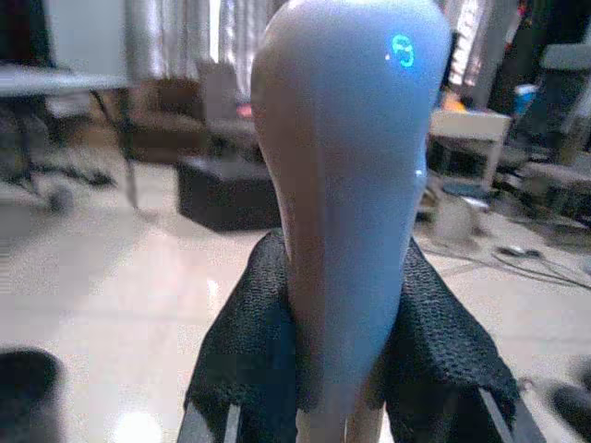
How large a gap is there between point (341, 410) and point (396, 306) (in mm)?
24

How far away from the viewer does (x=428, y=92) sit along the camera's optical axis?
59 millimetres

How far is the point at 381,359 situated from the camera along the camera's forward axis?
2.57 inches

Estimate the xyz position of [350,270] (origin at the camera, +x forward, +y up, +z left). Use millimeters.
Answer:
(57, -7, -8)

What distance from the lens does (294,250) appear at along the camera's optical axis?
6.0cm

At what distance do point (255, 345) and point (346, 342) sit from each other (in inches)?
0.60

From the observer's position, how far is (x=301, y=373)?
0.068 meters

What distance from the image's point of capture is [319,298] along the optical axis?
0.060 m

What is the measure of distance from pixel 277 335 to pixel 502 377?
3.4cm

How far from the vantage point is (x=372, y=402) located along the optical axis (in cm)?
7.1

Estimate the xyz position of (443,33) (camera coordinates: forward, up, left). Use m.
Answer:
(0.062, 0.031, -0.024)

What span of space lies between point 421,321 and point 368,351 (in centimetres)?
1.0

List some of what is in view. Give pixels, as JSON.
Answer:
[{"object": "broom handle", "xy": [346, 184]}]

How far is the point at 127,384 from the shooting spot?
90.4cm

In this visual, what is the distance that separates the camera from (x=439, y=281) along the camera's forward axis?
69 mm
